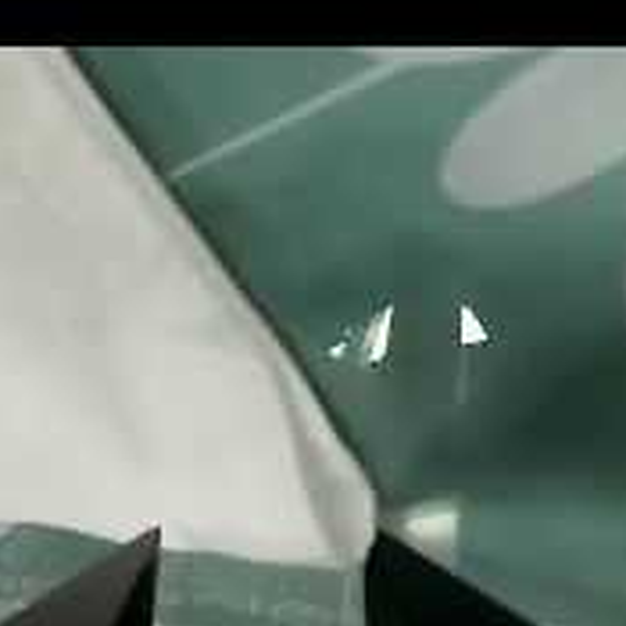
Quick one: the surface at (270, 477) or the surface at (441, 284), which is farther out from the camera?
the surface at (270, 477)
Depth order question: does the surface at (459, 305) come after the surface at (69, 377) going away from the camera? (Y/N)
N
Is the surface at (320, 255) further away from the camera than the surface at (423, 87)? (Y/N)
Y
